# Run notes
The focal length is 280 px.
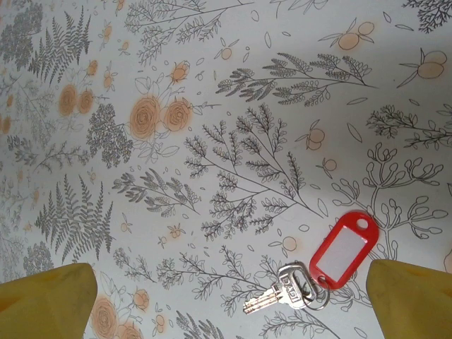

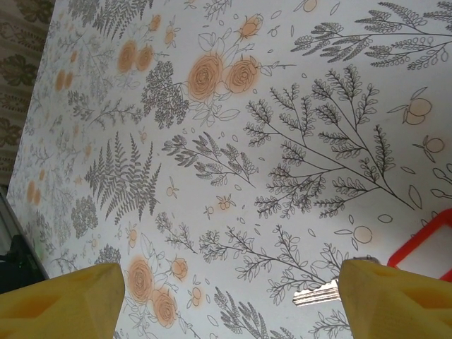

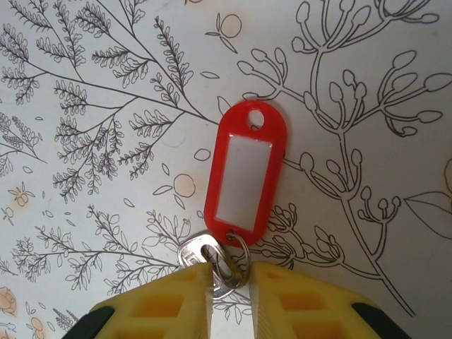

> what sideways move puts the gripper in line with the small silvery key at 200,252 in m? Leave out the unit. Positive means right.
-0.011
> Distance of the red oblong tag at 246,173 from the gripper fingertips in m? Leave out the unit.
0.035
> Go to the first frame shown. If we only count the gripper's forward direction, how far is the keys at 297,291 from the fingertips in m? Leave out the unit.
0.049
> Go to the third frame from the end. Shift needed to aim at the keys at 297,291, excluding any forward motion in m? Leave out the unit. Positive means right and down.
[0.041, 0.065]
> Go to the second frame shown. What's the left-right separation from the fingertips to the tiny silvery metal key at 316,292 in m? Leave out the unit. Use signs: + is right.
0.049
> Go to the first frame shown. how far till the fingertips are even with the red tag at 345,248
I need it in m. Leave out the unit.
0.052
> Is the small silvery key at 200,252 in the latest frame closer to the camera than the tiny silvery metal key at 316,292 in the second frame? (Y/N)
Y
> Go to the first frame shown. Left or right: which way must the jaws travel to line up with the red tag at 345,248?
right
